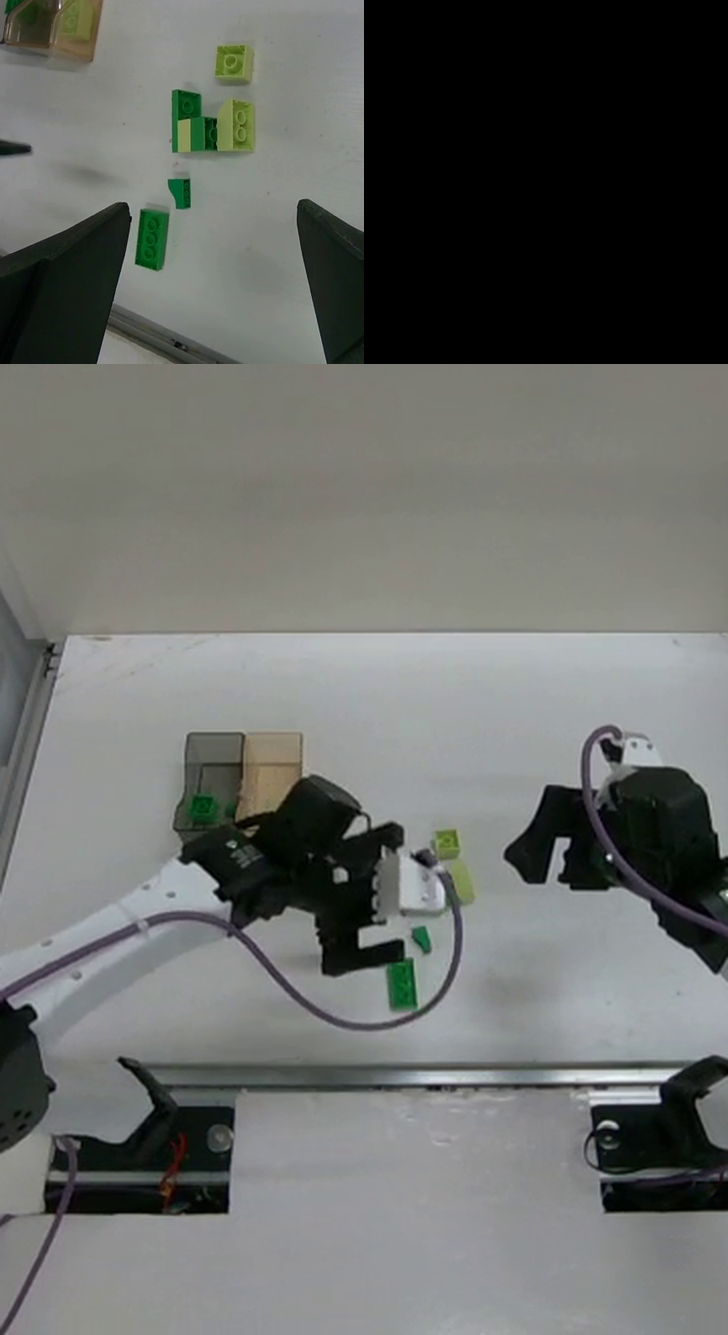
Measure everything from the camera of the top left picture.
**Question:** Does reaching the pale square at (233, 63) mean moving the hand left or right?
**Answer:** Looks like right.

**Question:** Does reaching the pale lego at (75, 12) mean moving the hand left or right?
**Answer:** Looks like left.

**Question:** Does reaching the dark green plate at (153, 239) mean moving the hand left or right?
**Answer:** Looks like left.

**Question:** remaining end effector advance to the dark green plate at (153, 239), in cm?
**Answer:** Close to 9.0 centimetres.

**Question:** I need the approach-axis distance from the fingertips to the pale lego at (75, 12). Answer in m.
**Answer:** 0.312 metres forward.

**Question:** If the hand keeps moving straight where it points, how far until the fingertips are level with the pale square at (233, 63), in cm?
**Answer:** About 20.6 centimetres.

